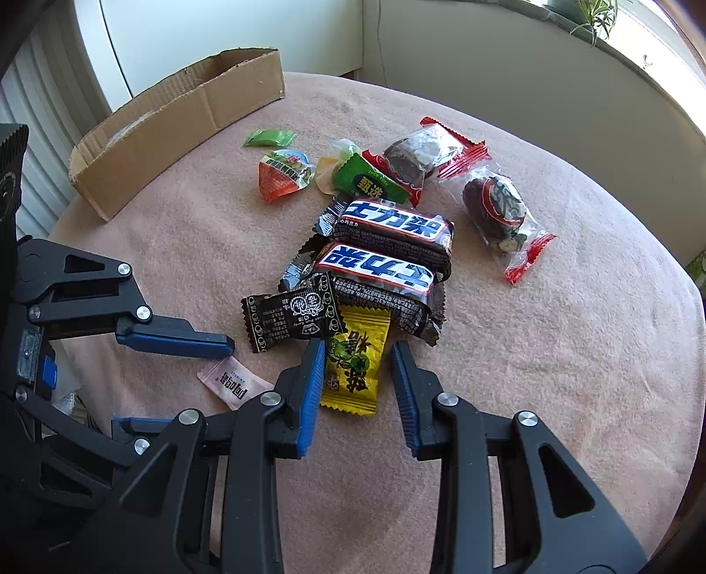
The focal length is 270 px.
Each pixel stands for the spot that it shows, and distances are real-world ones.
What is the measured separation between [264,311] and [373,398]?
6.5cm

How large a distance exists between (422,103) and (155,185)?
28.6cm

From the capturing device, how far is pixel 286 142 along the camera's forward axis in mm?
209

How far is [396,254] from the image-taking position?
0.14 meters

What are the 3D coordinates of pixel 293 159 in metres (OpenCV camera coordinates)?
(-0.042, -0.083, 0.174)

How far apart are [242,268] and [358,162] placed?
0.309 ft

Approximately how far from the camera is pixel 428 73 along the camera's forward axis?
1.749 ft

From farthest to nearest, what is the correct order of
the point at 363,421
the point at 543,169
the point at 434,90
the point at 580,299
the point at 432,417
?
the point at 434,90 → the point at 543,169 → the point at 580,299 → the point at 363,421 → the point at 432,417

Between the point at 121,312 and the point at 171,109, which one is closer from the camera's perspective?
the point at 121,312

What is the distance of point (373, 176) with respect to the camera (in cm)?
15.6

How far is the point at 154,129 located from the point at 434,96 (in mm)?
661

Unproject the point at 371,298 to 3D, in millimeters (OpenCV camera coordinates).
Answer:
(8, 9, 121)

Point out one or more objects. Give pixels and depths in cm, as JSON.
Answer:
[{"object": "yellow candy", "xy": [355, 369], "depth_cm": 11.0}, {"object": "black wrapper", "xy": [294, 316], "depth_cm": 12.2}]

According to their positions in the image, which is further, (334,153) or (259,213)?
(334,153)

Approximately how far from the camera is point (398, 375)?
9.8 cm

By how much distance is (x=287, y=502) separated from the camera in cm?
8.8

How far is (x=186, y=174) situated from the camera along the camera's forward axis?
199 mm

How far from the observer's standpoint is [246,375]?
11.8 centimetres
